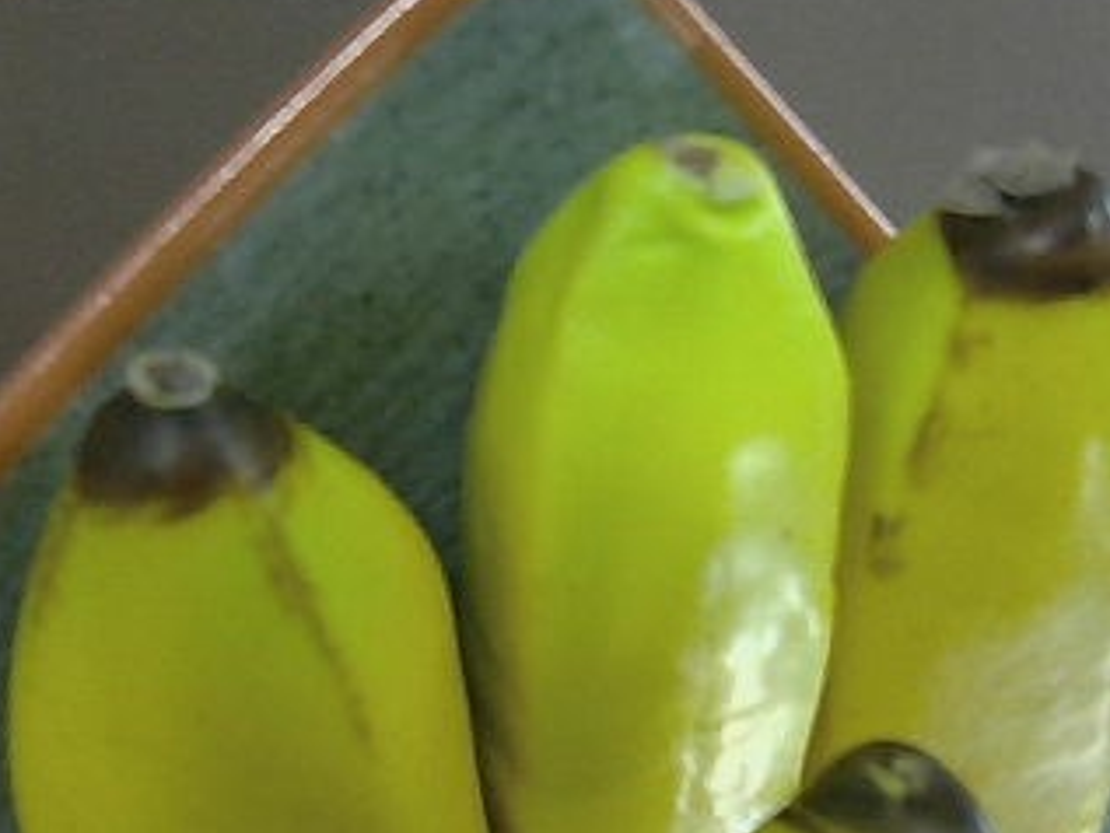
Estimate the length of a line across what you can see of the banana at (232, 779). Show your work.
Physical span ≈ 3.6 cm
Edge pixels: (19, 814), (472, 741)
Apparent span = √((472 - 19)² + (814 - 741)²) = 459 px
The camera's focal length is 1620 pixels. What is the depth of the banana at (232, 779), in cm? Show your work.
Depth = focal length · physical span / apparent span = 1620 · 3.6 / 459 = 12.7 cm
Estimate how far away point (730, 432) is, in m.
0.130
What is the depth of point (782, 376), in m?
0.133
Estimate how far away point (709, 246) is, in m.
0.129
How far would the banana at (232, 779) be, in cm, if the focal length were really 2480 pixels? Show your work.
Depth = focal length · physical span / apparent span = 2480 · 3.6 / 459 = 19.5 cm
